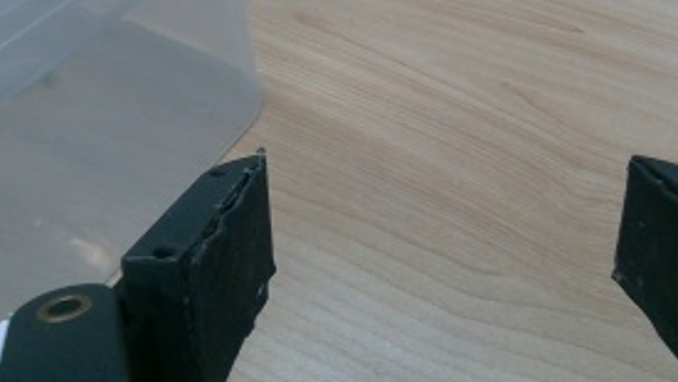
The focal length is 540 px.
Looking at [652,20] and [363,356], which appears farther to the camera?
[652,20]

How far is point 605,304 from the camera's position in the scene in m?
0.189

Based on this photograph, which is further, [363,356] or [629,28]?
[629,28]

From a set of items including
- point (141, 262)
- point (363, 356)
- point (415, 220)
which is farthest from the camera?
point (415, 220)

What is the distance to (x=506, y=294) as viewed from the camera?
194 mm

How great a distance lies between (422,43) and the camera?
0.894 ft

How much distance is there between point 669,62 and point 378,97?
0.499 feet

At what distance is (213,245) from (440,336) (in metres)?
0.130

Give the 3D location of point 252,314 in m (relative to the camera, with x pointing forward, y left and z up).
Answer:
(0.092, 0.014, -0.020)

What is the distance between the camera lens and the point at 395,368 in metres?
0.183

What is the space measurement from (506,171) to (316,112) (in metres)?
0.090

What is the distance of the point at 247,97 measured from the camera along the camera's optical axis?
239 millimetres

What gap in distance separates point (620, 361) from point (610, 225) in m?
0.055

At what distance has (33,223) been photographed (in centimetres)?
17.2

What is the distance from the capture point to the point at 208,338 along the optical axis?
75 millimetres

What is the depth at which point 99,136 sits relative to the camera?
17.8 cm

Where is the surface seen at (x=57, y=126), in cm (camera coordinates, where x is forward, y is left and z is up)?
(16.3, 8.0, 1.9)

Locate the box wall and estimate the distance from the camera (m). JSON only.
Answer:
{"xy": [35, 45], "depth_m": 0.140}
